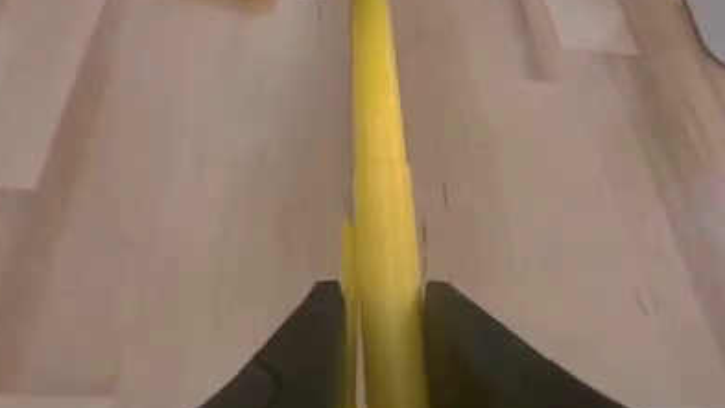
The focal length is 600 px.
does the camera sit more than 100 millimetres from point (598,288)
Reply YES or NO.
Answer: YES
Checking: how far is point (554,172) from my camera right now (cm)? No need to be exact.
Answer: 26 centimetres
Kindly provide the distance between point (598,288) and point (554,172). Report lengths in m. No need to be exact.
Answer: 0.06 metres
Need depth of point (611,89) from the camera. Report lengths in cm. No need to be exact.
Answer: 30 centimetres
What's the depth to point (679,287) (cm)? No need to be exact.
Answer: 23 centimetres
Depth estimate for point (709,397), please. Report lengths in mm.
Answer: 207 millimetres
